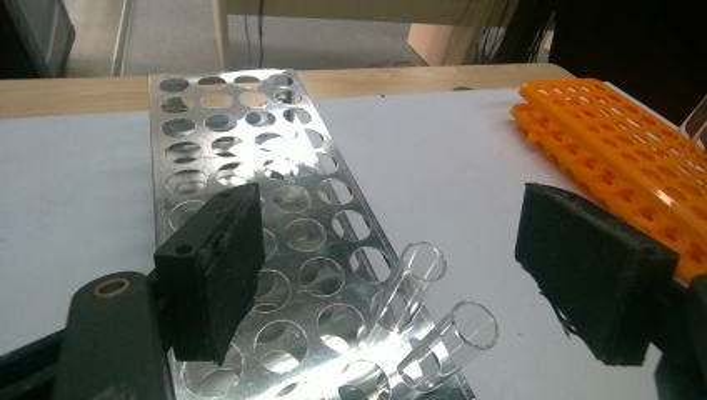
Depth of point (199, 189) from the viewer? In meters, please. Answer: 0.178
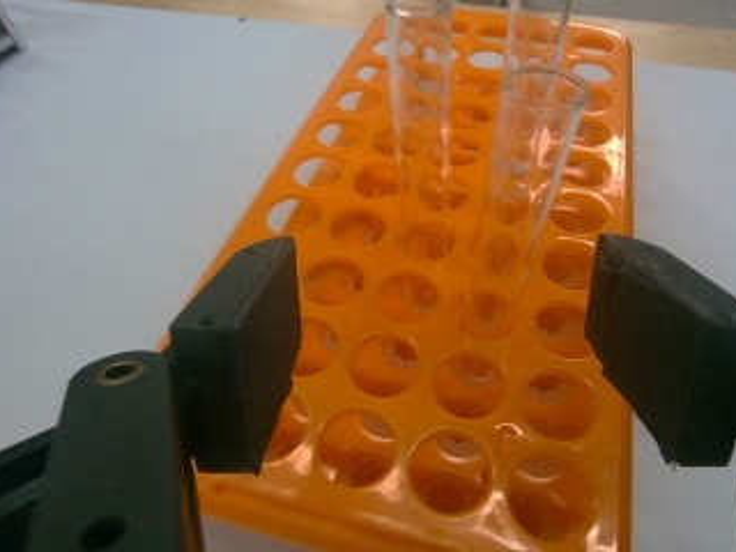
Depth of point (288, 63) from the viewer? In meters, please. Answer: 0.322
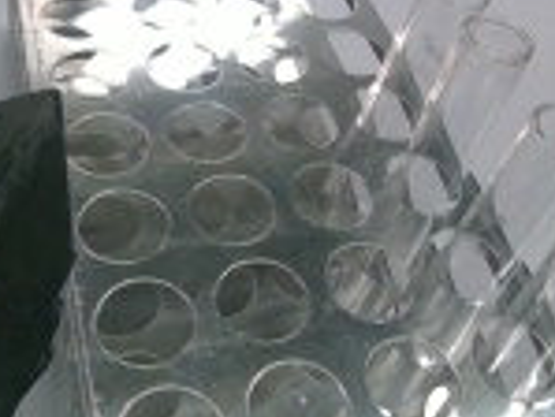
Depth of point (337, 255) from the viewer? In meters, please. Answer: 0.174
